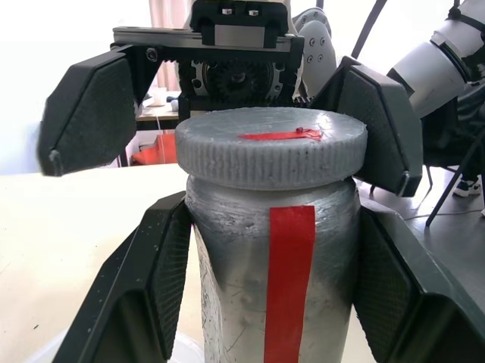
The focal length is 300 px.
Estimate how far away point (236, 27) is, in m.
0.119
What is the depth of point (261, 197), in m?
0.065
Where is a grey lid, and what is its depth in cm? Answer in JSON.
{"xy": [213, 153], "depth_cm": 6.5}
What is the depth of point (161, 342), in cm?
6.8
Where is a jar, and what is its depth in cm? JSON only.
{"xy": [243, 179], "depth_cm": 6.3}
